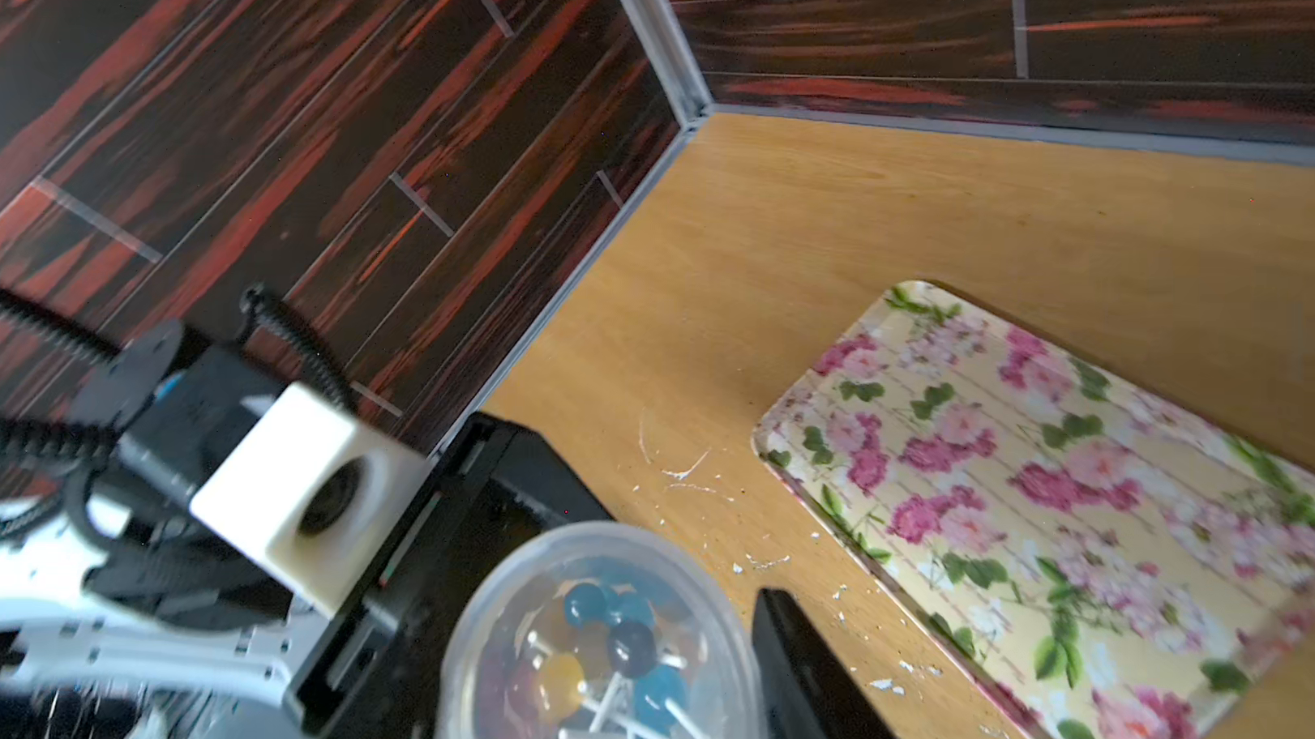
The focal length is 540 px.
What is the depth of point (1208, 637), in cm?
30.2
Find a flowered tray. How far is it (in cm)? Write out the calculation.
Pixel: (1114, 556)
Endpoints: (929, 629), (1159, 398)
Size in pixels = √((1159 - 929)² + (629 - 398)²) = 326 px
True size ≈ 21.2 cm
Distance from the camera = focal length · true size / size in pixels = 540 · 21.2 / 326 = 35.1 cm
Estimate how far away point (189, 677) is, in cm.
40.3
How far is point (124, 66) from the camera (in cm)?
50.2
